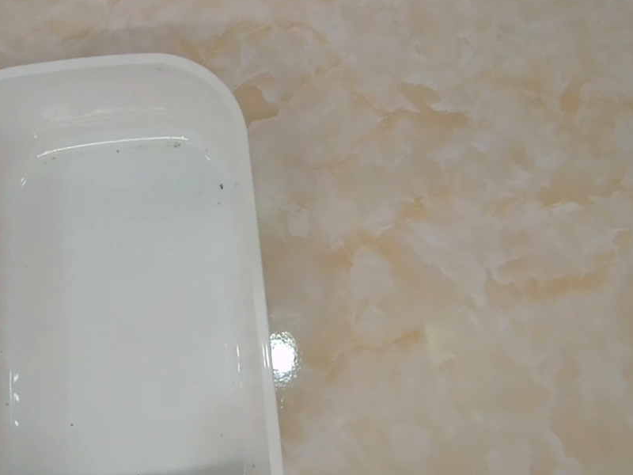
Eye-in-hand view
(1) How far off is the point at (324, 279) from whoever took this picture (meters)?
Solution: 0.319 meters.
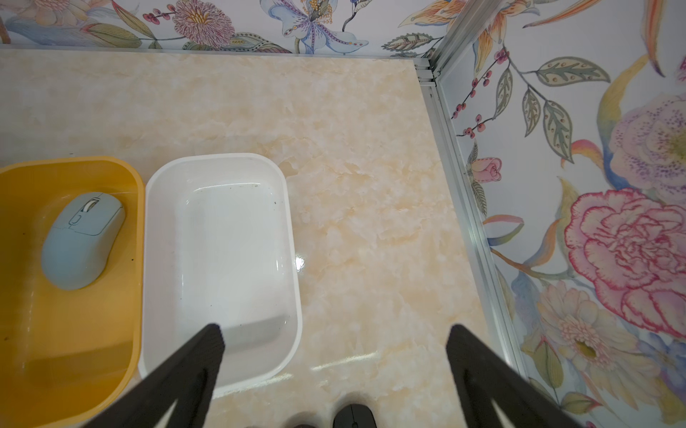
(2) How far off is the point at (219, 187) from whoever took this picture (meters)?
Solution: 0.353 meters.
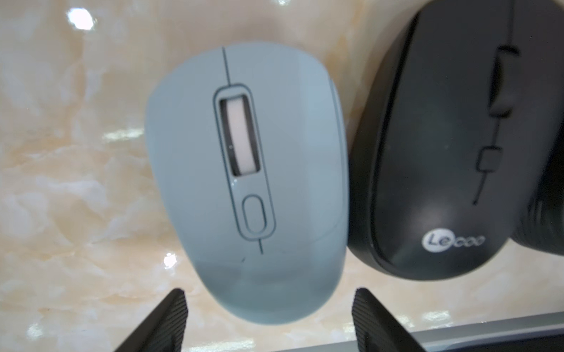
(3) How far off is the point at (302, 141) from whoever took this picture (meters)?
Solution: 0.065 meters.
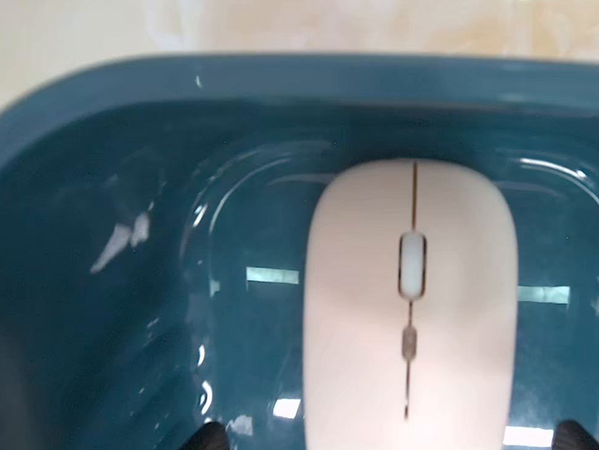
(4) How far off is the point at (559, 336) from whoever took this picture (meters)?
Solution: 0.113 meters.
